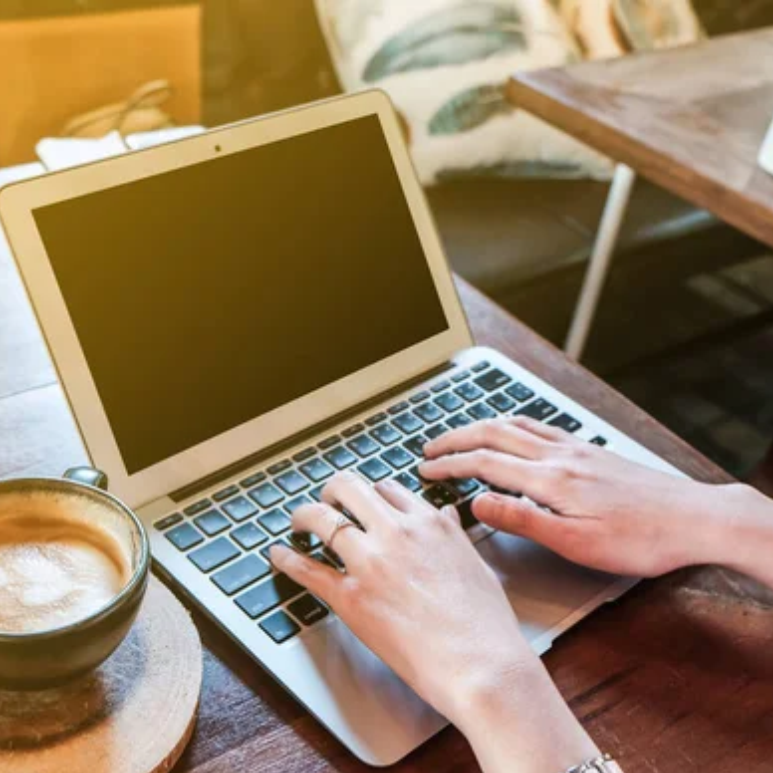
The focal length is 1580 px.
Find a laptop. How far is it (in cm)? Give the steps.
Position in the image: (279, 373)
Endpoints: (148, 152), (441, 726)
Apparent span = √((441 - 148)² + (726 - 152)²) = 644 px
Physical span ≈ 36.7 cm
Distance = focal length · physical span / apparent span = 1580 · 36.7 / 644 = 90.0 cm
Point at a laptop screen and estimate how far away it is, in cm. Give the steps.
Position in the image: (240, 283)
Endpoints: (80, 343), (411, 220)
Apparent span = √((411 - 80)² + (343 - 220)²) = 353 px
Physical span ≈ 20.5 cm
Distance = focal length · physical span / apparent span = 1580 · 20.5 / 353 = 91.8 cm
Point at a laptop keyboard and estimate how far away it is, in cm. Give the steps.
Position in the image: (303, 475)
Endpoints: (204, 570), (526, 387)
Apparent span = √((526 - 204)² + (570 - 387)²) = 370 px
Physical span ≈ 20.7 cm
Distance = focal length · physical span / apparent span = 1580 · 20.7 / 370 = 88.4 cm
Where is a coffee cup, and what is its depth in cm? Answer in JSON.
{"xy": [28, 578], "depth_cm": 73.6}
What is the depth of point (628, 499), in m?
0.853
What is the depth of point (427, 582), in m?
0.788
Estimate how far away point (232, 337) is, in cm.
91.2
